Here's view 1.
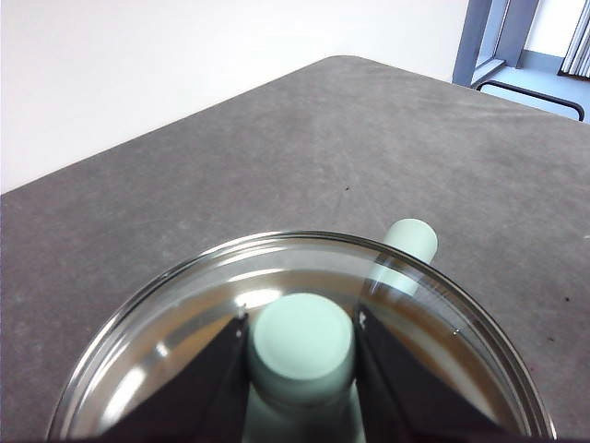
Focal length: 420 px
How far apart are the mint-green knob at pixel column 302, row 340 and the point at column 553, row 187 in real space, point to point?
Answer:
493 mm
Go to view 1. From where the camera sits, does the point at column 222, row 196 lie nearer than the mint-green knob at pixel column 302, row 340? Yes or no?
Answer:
no
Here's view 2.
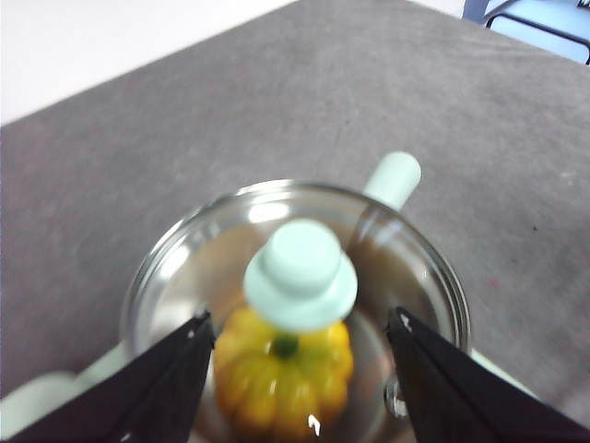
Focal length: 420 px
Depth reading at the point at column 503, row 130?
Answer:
521 mm
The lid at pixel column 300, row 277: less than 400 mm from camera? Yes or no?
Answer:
yes
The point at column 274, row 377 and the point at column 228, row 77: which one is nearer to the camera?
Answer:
the point at column 274, row 377
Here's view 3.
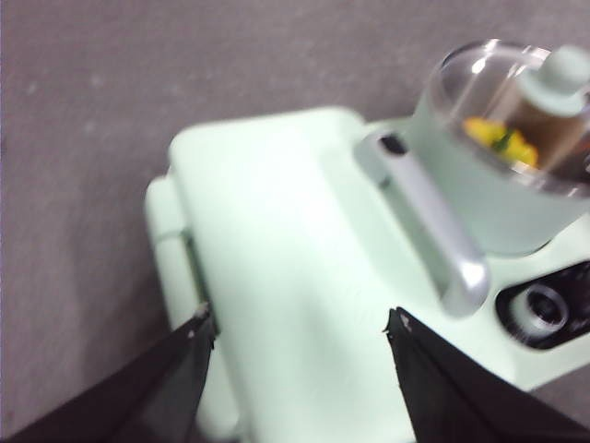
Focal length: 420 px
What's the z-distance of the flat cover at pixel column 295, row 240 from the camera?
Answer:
278 mm
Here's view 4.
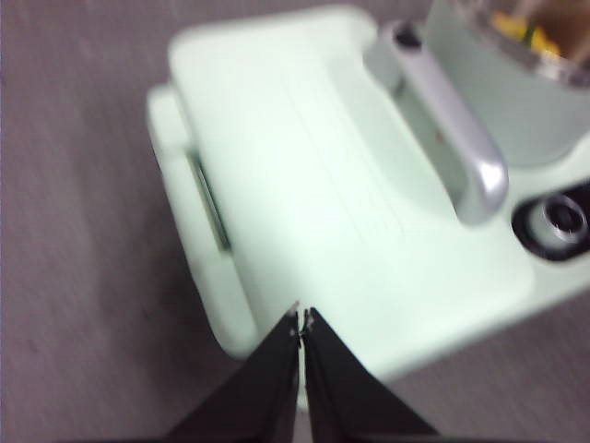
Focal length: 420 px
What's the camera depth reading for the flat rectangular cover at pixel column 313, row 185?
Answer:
257 mm
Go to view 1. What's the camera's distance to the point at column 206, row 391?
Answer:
82 mm
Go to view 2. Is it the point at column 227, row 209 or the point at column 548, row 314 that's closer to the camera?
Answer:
the point at column 227, row 209
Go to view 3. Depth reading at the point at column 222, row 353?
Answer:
238 mm
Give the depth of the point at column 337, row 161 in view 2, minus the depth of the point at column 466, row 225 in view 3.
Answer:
156 mm
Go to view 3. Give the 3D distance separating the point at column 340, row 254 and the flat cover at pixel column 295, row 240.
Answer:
31 mm
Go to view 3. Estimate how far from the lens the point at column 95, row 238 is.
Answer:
351 mm
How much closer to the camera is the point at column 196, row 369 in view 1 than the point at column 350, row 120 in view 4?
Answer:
198 mm
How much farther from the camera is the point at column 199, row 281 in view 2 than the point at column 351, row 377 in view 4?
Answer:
146 mm
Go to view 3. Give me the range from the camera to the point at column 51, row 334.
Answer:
304 mm
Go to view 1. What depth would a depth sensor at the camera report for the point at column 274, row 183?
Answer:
503 mm
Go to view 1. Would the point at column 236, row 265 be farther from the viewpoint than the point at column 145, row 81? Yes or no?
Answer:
no
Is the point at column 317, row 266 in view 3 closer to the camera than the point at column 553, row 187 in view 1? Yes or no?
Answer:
yes
